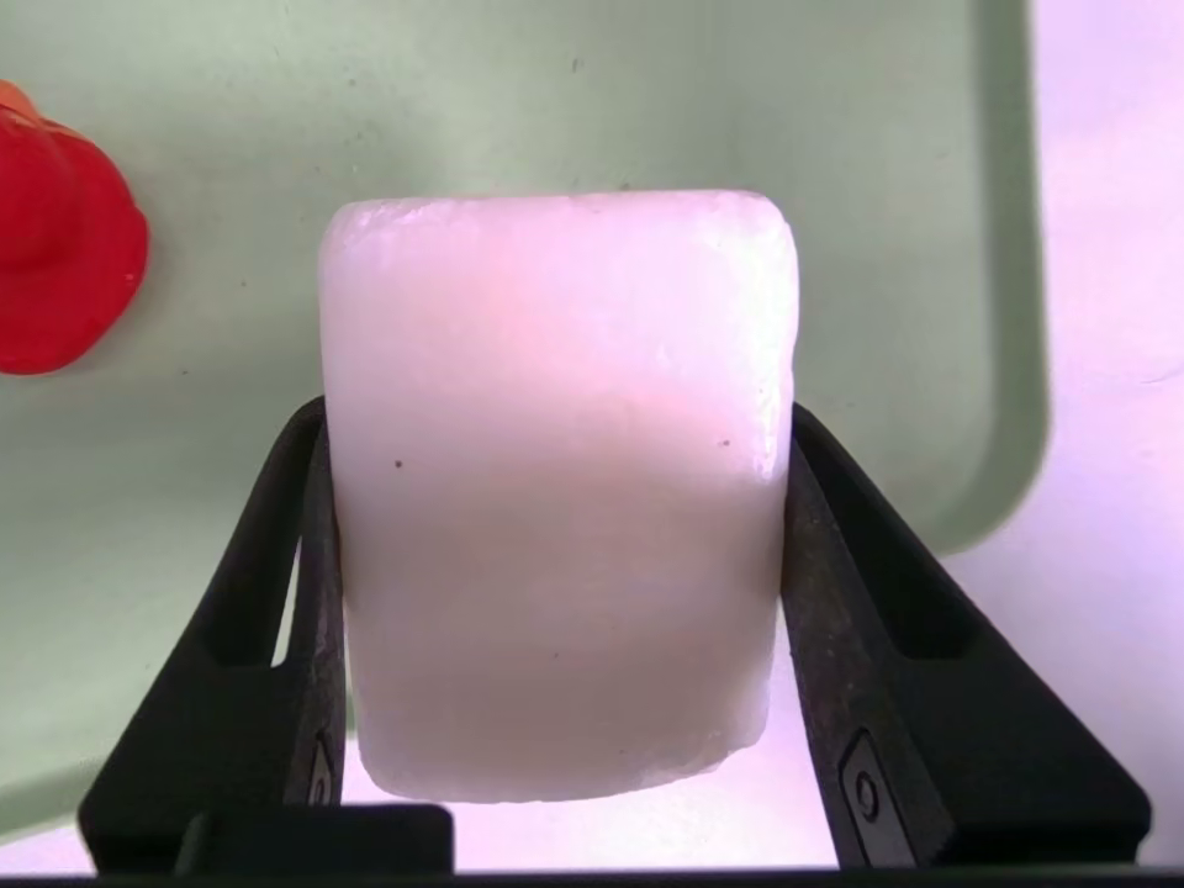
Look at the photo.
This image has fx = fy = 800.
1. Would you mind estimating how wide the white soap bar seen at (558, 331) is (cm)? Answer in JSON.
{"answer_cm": 5.7}
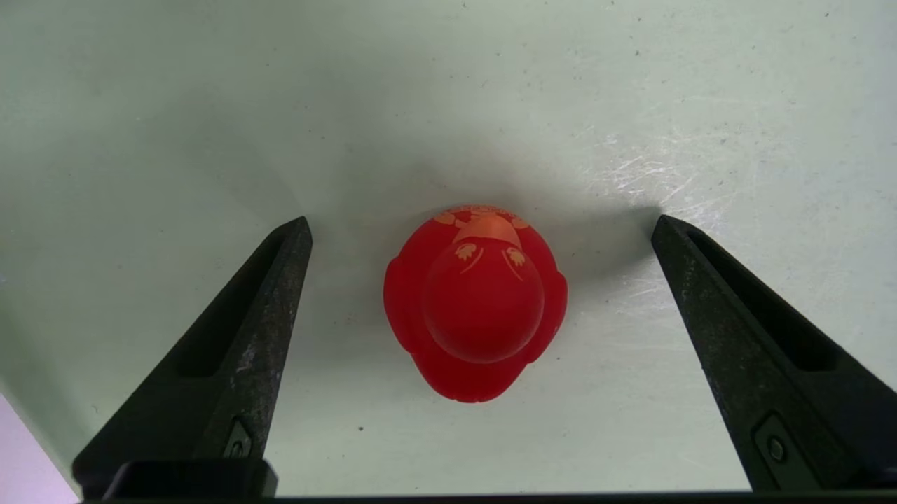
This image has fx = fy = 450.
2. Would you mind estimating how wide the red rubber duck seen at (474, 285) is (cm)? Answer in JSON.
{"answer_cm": 4.4}
